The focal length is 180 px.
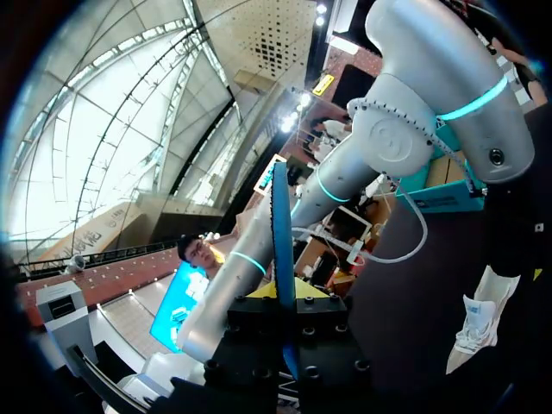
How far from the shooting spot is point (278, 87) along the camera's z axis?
5176mm

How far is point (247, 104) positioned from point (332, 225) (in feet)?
17.077

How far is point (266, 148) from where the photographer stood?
7064 mm

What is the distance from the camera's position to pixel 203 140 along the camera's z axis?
4.943m

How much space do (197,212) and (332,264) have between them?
5350 millimetres

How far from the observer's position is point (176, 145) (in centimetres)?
412.9

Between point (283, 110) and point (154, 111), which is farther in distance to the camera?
point (283, 110)

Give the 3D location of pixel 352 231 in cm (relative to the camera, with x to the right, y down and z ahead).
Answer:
(99.4, 30.2, 271.0)

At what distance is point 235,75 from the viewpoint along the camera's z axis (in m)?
4.496

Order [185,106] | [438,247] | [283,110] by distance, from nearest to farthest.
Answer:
[438,247] < [185,106] < [283,110]

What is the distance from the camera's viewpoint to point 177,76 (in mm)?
2828

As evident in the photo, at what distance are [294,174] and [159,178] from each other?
5.071 metres

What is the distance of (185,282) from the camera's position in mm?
1314

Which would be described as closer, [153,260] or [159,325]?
[159,325]

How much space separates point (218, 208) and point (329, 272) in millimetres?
5601

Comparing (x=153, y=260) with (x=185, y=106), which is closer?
(x=153, y=260)

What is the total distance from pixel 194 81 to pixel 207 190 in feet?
12.501

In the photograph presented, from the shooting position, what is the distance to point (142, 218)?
373.6 centimetres

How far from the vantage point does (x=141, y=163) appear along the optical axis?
129.10 inches

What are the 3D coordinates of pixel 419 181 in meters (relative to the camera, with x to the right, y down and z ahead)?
(0.586, -0.137, 0.652)

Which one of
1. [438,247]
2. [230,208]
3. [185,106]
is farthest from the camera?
[230,208]

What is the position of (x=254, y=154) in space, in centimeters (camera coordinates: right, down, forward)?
(-136.9, -232.6, 702.3)

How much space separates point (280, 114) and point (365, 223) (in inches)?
219.65
